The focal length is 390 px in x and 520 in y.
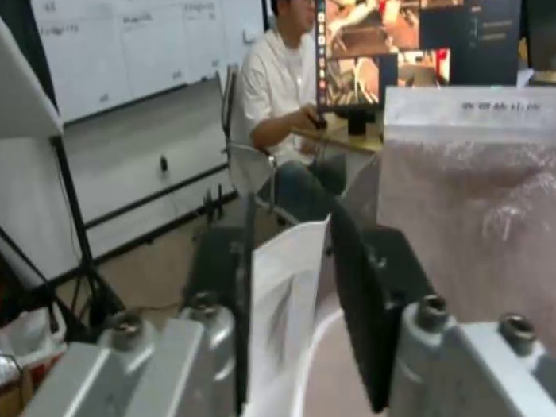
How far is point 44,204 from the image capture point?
8.196ft

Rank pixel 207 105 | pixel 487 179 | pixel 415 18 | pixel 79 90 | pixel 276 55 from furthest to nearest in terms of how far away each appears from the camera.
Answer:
pixel 207 105 → pixel 79 90 → pixel 276 55 → pixel 415 18 → pixel 487 179

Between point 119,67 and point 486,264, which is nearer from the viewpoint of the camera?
point 486,264

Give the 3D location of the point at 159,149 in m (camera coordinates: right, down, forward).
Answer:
(-0.918, -0.338, 2.940)

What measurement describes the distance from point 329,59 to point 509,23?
55.5 centimetres

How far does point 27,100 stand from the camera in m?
1.31

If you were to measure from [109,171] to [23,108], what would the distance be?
4.675 ft

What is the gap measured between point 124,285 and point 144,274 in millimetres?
157

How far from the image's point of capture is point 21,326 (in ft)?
5.12

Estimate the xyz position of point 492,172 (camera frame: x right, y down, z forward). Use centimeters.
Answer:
(17.7, -2.2, 32.8)

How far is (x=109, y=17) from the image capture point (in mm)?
2409

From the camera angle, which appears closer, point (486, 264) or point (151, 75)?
point (486, 264)

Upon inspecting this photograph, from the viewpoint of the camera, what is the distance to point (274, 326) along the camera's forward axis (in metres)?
0.27

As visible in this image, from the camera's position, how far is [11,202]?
7.780ft

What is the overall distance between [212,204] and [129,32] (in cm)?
121.8

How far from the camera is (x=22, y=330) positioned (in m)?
1.55

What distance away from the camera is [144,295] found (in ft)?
8.41

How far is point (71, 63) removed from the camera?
7.590 ft

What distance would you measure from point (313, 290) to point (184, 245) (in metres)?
2.86

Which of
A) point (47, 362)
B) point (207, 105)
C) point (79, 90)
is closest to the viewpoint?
point (47, 362)

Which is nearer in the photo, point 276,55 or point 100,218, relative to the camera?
point 276,55

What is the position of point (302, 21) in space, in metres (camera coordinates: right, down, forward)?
(0.115, -0.701, 1.962)

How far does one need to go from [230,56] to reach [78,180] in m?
1.35
